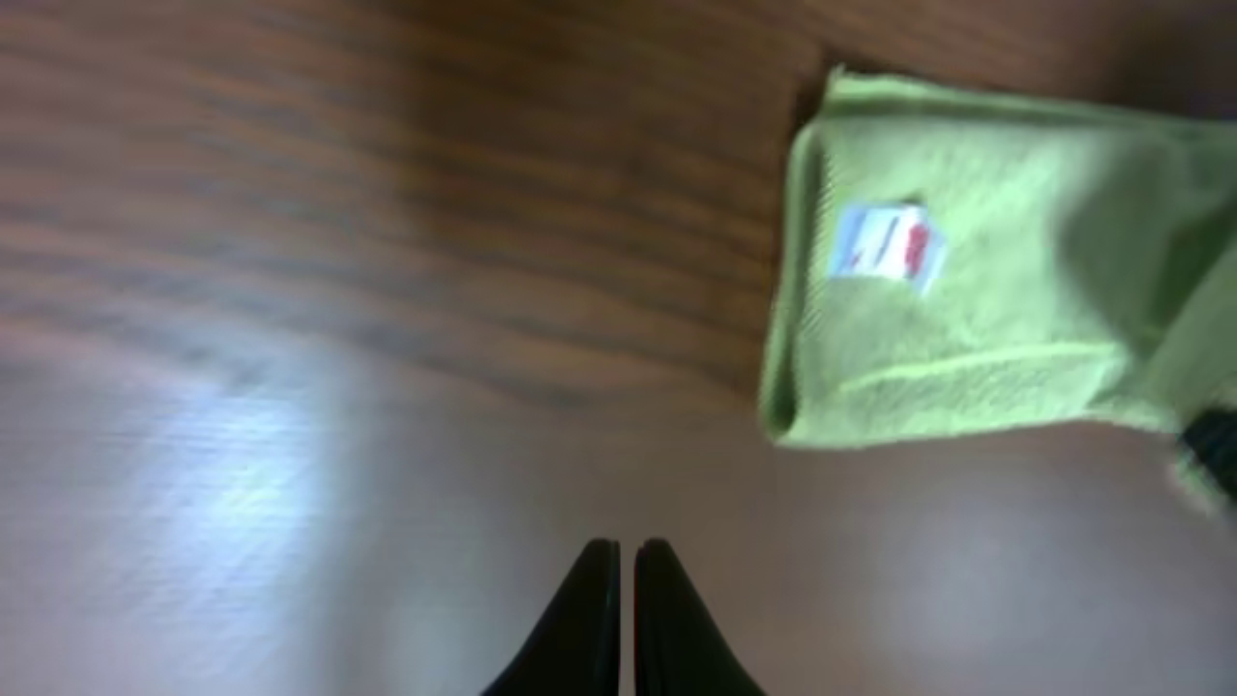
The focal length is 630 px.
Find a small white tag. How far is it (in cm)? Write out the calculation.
Position in the image: (886, 240)
Opposite edges: (883, 277), (897, 205)
Span in the image = sqrt((897 - 883)^2 + (277 - 205)^2) = 73 px
Real span: about 2.3 cm
Depth = focal length * real span / span in the image = 630 * 2.3 / 73 = 19.8 cm
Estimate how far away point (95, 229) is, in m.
0.14
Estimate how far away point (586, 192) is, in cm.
16.9
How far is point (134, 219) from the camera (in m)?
0.14
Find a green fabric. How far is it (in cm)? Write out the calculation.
Position in the image: (1071, 321)
Opposite edges: (995, 429), (1029, 99)
Span in the image = sqrt((1029 - 995)^2 + (429 - 99)^2) = 332 px
Real span: about 11.8 cm
Depth = focal length * real span / span in the image = 630 * 11.8 / 332 = 22.4 cm
